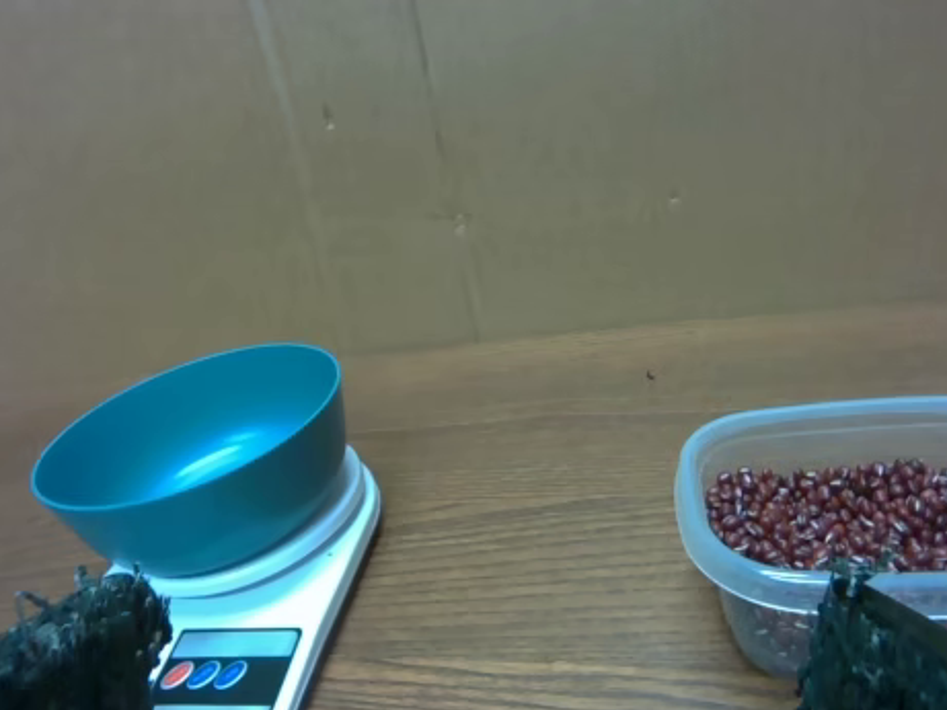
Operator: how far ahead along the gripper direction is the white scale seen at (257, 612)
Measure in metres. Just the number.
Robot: 0.18
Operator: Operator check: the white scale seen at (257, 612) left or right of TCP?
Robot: left
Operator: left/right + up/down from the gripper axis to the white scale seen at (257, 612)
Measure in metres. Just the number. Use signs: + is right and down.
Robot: [-0.12, 0.18]
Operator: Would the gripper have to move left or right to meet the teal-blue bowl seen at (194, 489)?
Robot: left
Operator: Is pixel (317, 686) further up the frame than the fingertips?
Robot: no
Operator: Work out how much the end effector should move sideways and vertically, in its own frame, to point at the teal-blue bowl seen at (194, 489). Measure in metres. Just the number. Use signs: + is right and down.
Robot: [-0.14, 0.10]
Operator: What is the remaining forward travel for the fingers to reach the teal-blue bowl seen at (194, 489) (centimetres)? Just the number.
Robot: 18
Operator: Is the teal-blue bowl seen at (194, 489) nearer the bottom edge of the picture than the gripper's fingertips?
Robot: no
